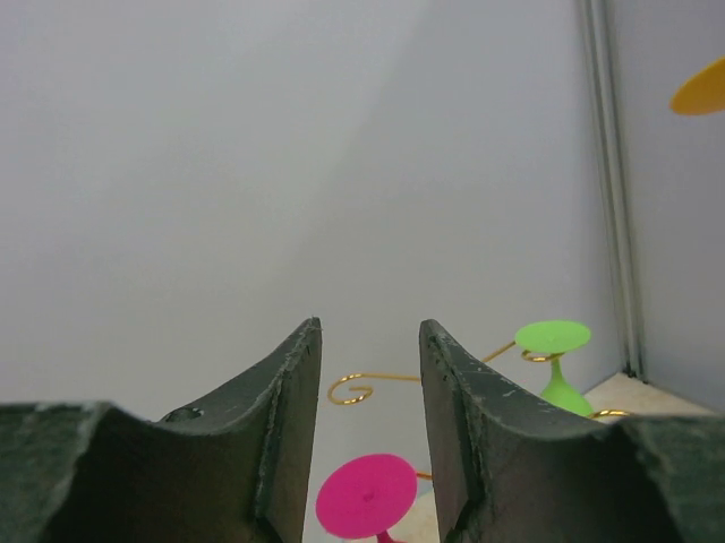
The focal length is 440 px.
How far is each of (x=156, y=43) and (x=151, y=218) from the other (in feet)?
0.600

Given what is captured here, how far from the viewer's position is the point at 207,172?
1.640 ft

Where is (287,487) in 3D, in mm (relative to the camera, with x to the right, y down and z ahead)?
(-16, 43, 87)

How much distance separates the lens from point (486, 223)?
0.665 m

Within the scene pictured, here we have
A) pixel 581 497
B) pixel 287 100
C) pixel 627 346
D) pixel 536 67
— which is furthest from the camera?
pixel 627 346

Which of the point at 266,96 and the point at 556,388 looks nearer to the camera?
the point at 556,388

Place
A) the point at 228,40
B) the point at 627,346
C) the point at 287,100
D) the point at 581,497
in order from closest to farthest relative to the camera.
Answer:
the point at 581,497 < the point at 228,40 < the point at 287,100 < the point at 627,346

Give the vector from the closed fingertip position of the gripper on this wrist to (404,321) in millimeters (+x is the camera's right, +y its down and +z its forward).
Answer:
(52, 53, 490)

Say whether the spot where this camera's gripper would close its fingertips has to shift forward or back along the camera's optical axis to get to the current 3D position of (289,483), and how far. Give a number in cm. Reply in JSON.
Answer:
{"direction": "back", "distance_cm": 5.9}

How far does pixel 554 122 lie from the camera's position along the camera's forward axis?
684 millimetres

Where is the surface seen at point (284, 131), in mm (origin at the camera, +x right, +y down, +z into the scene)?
(-100, -167, 526)

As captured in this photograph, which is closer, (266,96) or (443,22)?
(266,96)

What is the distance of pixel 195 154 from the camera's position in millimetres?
492

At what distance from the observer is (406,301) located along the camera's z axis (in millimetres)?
634

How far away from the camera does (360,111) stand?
0.559 m

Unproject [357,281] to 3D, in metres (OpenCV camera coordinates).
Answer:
(-0.015, 0.012, 0.598)

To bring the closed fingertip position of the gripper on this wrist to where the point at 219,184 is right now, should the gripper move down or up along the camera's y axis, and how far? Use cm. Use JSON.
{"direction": "up", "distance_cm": 11.9}

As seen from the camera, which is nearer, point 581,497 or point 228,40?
point 581,497

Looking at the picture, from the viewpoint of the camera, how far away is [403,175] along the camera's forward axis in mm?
599

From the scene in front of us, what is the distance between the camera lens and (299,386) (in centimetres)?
10.1

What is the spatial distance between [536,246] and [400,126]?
302mm

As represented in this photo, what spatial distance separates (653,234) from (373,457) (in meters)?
0.626

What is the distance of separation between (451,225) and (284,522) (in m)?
0.585

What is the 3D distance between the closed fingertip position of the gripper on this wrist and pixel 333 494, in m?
0.226

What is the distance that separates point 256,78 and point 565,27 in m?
0.481

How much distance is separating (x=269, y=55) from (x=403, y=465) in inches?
17.74

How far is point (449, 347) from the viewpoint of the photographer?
112 mm
